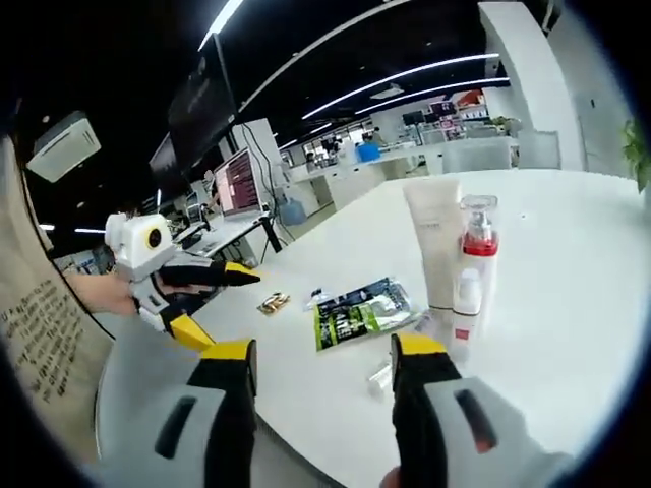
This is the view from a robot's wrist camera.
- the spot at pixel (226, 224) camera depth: 81 cm
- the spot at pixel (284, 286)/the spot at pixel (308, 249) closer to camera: The spot at pixel (284, 286)
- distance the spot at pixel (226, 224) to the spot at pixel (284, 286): 47 cm
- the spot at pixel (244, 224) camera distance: 68 cm
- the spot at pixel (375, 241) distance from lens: 54 cm
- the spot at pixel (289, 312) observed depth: 39 cm
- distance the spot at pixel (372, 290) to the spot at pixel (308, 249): 32 cm
